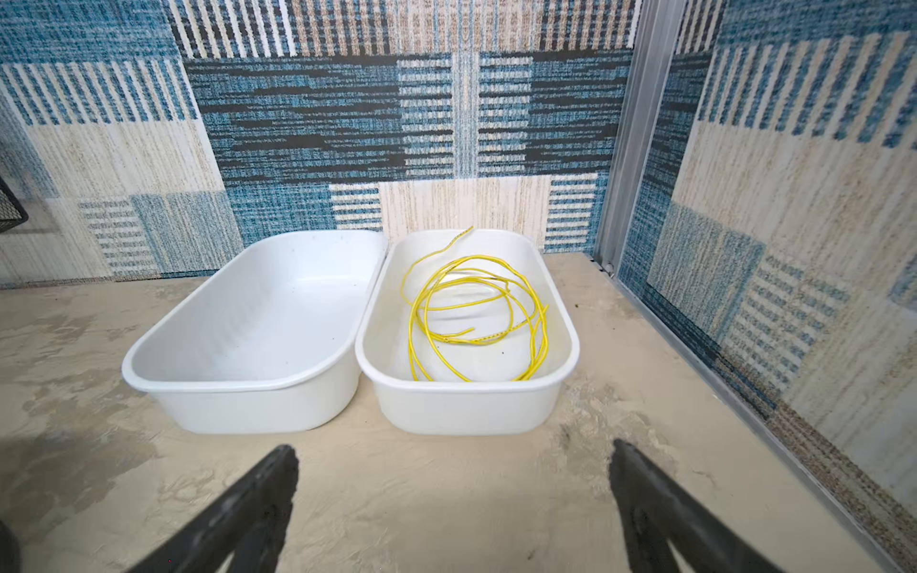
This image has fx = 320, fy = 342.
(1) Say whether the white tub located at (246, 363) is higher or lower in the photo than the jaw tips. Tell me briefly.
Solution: The white tub located at (246, 363) is higher in the photo.
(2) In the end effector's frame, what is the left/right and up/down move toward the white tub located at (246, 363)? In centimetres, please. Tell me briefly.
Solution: Go 19.7 centimeters to the left and 11.7 centimeters down.
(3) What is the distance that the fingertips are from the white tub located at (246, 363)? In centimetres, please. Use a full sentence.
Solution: The straight-line distance between the gripper tips and the white tub located at (246, 363) is 29.5 centimeters.
